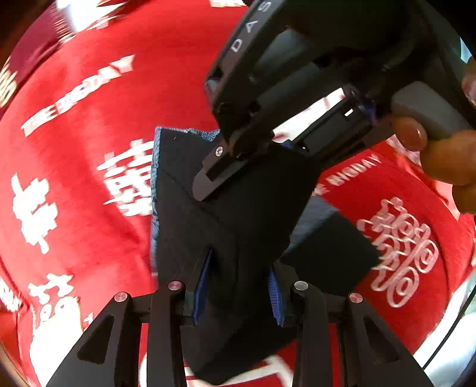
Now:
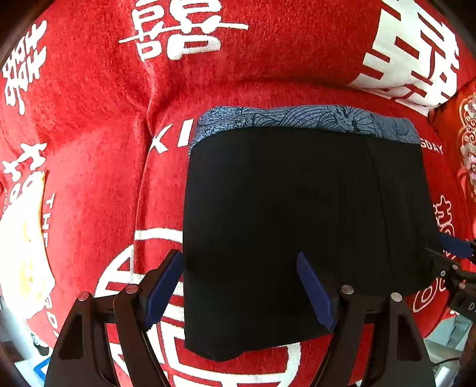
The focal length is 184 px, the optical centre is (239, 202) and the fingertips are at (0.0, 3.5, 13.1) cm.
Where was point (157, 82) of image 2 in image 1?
[141, 230]
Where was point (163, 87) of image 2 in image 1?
[146, 233]
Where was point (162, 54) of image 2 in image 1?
[137, 213]
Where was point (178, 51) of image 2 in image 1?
[145, 210]
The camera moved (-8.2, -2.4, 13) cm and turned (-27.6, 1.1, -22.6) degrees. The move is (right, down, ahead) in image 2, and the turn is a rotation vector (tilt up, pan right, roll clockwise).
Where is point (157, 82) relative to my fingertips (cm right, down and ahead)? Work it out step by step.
Same point in image 1: (141, 230)
Lens distortion: too large to triangulate
Depth by eye ≈ 19.7 cm
Right of the camera ≈ -11.4 cm
Down from the camera ≈ -16.7 cm
From the fingertips = (right, down, depth) - fingertips = (-11.4, -16.7, 19.7) - (0.0, 3.5, 13.1) = (-11.4, -20.2, 6.6) cm
Between the fingers? no
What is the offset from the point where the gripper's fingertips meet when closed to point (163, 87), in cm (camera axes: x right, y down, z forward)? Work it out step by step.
Same point in image 1: (146, 233)
Lens distortion: too large to triangulate
Depth by eye ≈ 20.8 cm
Right of the camera ≈ -10.8 cm
Down from the camera ≈ -16.5 cm
From the fingertips = (right, down, depth) - fingertips = (-10.8, -16.5, 20.8) - (0.0, 3.5, 13.1) = (-10.8, -20.0, 7.7) cm
Between the fingers? no
